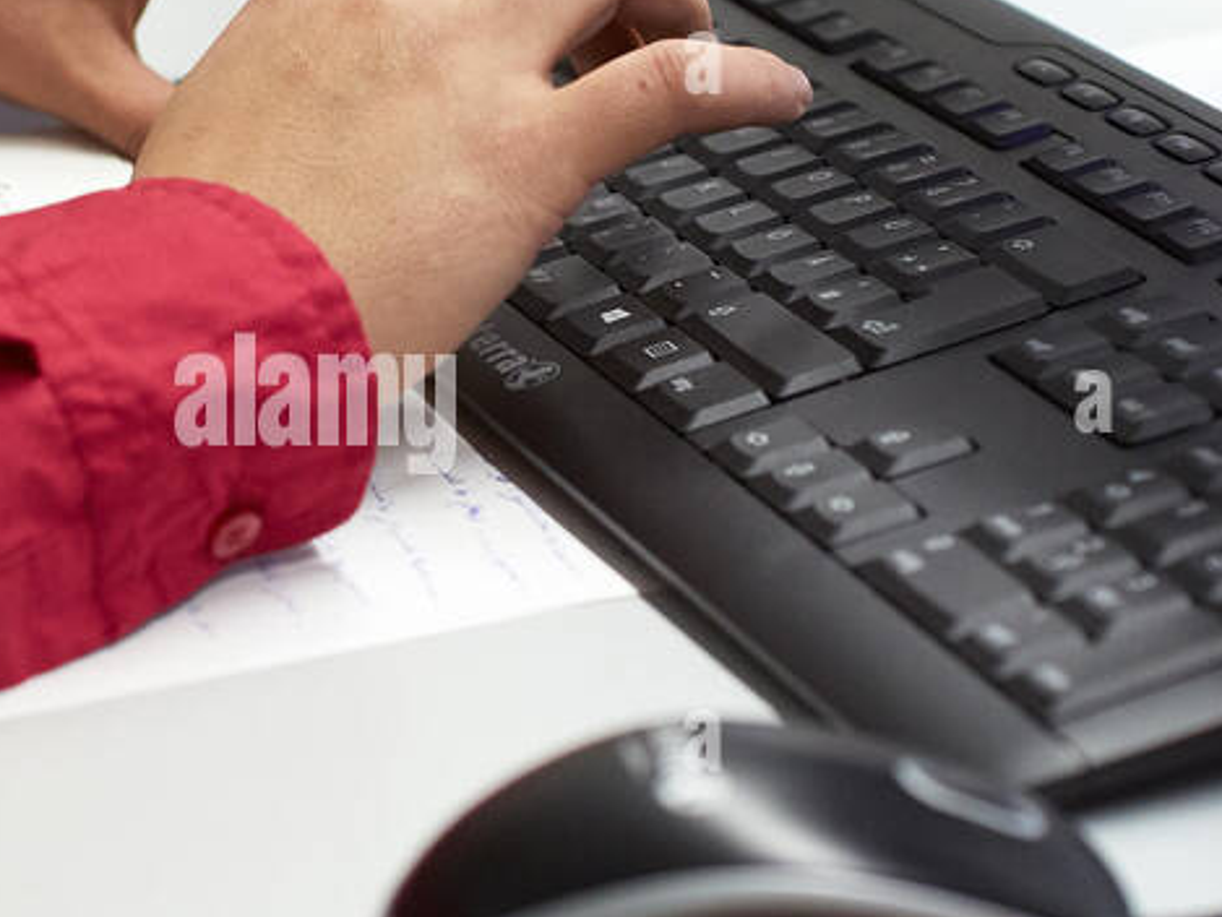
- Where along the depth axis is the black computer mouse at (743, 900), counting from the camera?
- roughly 820 mm
